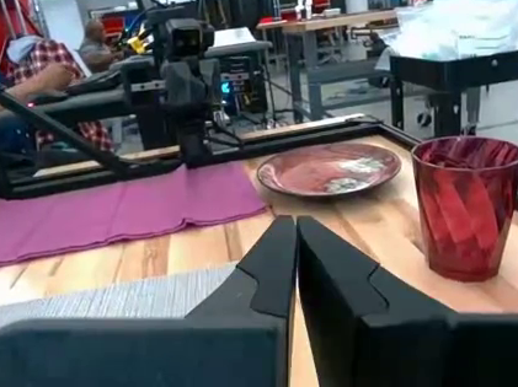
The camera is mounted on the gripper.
At full length, the red cup measures close to 0.136 metres.
Comparing the red cup and the red plate, the more distant object is the red plate.
